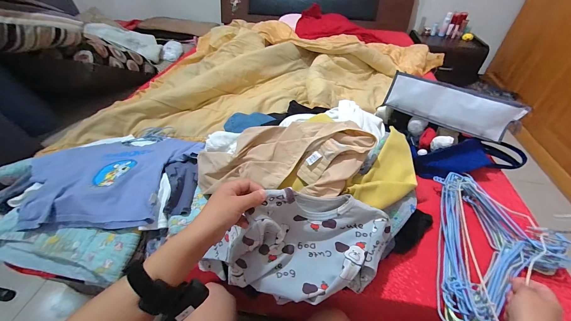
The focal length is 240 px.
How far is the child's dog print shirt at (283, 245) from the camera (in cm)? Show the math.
Endpoints: (207, 251), (385, 250)
Physical span ≈ 32.9 cm
Span in the image = sqrt((385 - 207)^2 + (251 - 250)^2) = 178 px
Distance from the camera = focal length * physical span / span in the image = 240 * 32.9 / 178 = 44.4 cm
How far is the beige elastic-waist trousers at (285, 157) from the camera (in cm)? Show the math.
Endpoints: (198, 154), (366, 158)
Physical span ≈ 36.3 cm
Span in the image = sqrt((366 - 198)^2 + (158 - 154)^2) = 168 px
Distance from the camera = focal length * physical span / span in the image = 240 * 36.3 / 168 = 51.9 cm
